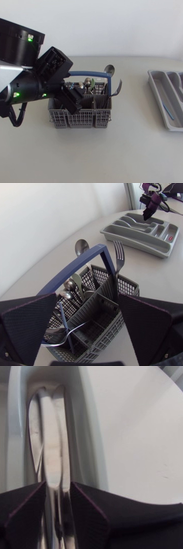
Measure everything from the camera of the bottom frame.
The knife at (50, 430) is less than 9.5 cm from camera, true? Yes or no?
no

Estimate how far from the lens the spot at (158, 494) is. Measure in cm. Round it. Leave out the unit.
18

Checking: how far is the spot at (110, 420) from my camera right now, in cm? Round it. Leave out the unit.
20

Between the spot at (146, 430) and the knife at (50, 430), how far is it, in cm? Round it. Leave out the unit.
13

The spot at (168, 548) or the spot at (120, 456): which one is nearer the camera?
spot at (168, 548)

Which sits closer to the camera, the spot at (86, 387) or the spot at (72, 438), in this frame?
spot at (86, 387)

